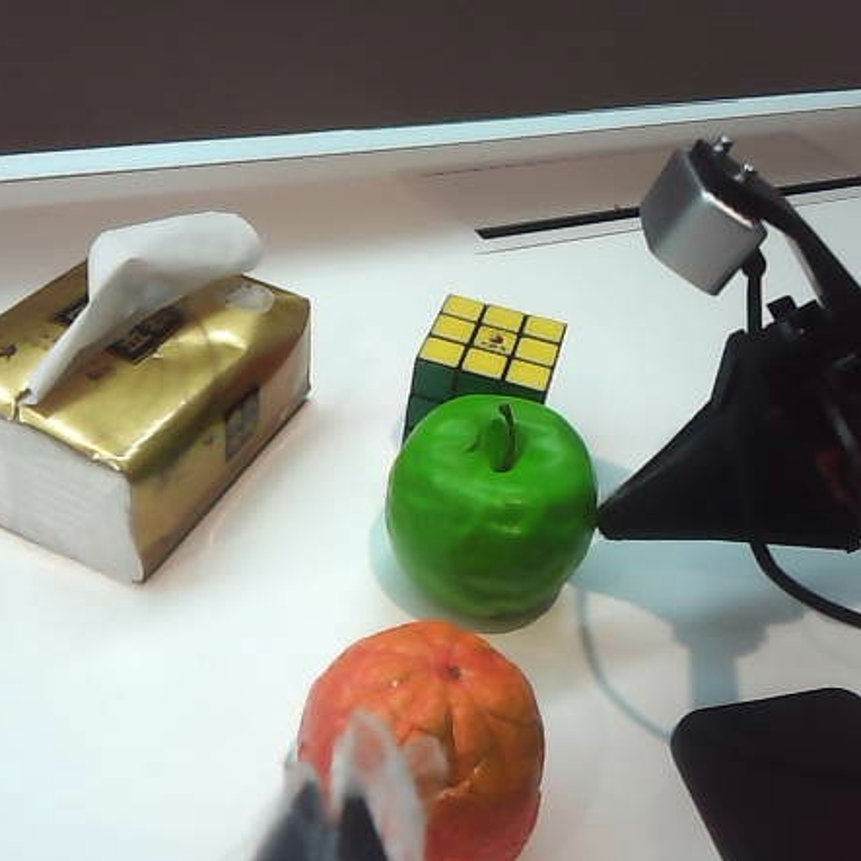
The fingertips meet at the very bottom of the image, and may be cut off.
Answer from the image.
[INFO] the apple seen at (492, 506) L-R distance from jaws (cm; positive means right): 3
[INFO] the orange seen at (426, 747) forward separation from the jaw tips along the gripper's pointing direction (cm): 10
[INFO] left or right from the jaws to the gold tissue pack seen at (115, 416): left
[INFO] the orange seen at (426, 747) L/R of the gripper: right
[INFO] jaw tips to the gold tissue pack seen at (115, 416) forward along the tool axis (cm): 22
[INFO] end effector advance needed to reach the apple seen at (492, 506) (cm): 19
